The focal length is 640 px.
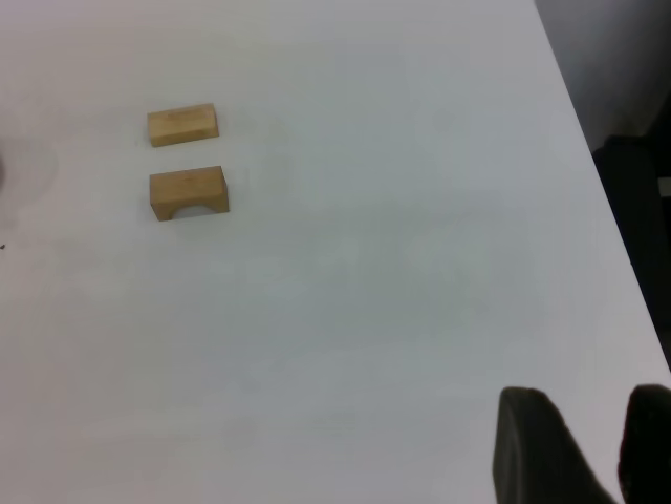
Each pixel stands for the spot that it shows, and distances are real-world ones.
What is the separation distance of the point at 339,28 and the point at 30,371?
432mm

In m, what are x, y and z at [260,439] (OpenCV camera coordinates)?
(-0.049, 0.129, 0.455)

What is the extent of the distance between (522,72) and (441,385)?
33.0 cm

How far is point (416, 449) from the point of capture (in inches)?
17.72

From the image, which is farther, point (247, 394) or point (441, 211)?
point (441, 211)

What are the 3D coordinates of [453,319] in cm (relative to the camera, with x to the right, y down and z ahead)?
(9.6, 4.9, 49.8)

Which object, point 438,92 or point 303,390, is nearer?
point 303,390

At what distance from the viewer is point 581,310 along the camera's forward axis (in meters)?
0.501

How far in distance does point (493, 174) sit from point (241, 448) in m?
0.314

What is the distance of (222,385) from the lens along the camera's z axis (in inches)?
18.68

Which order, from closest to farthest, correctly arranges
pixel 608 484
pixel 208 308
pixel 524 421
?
pixel 524 421 → pixel 608 484 → pixel 208 308

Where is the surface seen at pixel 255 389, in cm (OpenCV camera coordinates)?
(-5.5, 9.7, 47.3)

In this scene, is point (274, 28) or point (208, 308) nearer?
point (208, 308)

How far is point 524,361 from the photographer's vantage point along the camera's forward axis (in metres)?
0.480

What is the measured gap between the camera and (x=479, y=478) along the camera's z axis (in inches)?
17.34

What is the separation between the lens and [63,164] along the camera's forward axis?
576 millimetres

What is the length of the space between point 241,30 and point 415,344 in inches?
14.81

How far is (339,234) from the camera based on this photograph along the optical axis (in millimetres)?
537

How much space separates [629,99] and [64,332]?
2.853 feet

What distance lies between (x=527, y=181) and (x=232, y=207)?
259mm

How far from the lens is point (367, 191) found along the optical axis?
1.831 ft

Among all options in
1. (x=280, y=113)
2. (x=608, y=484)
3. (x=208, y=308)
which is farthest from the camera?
(x=280, y=113)

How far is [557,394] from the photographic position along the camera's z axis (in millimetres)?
468
